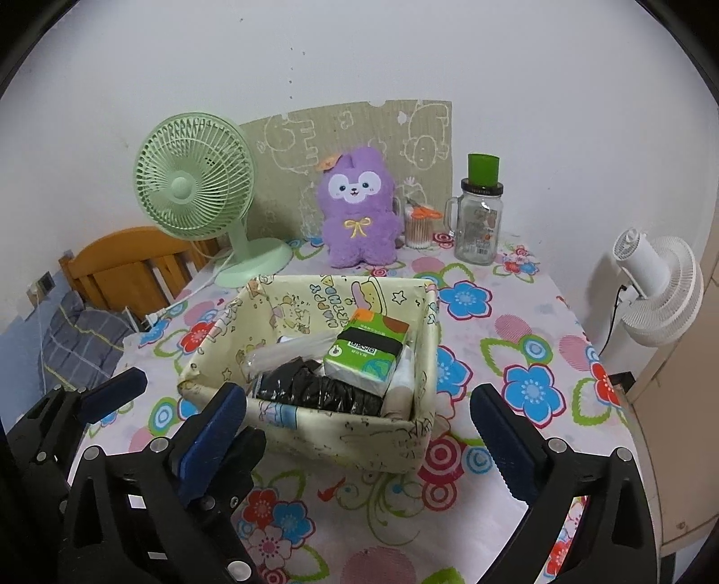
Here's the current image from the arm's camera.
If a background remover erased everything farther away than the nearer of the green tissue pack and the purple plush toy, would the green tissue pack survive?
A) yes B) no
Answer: A
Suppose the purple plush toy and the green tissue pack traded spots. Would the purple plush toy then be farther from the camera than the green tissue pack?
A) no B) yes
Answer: A
